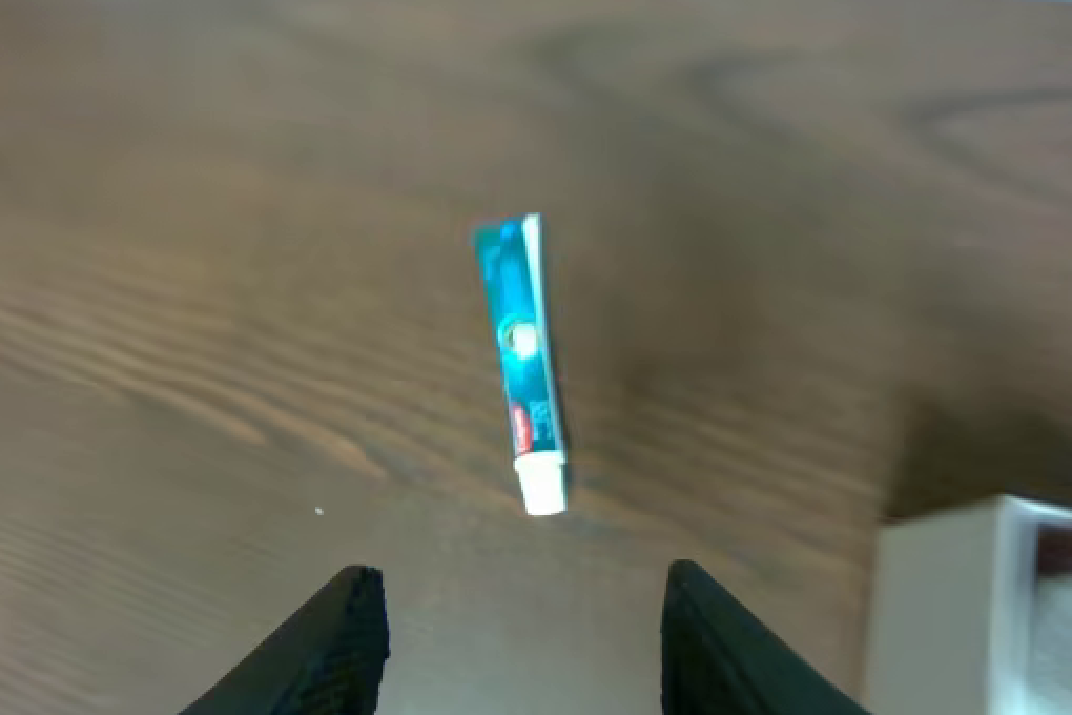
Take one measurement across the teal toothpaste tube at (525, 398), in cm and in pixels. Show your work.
Actual size ≈ 14.4 cm
Opposite edges: (507, 221), (537, 514)
Apparent size = sqrt((537 - 507)^2 + (514 - 221)^2) = 295 px
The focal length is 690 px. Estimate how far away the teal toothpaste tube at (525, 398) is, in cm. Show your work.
Distance = focal length * actual size / apparent size = 690 * 14.4 / 295 = 33.7 cm
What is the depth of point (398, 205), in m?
0.355
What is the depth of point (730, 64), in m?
0.368
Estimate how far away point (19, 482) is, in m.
0.320
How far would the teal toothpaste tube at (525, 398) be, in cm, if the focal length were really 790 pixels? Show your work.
Distance = focal length * actual size / apparent size = 790 * 14.4 / 295 = 38.6 cm
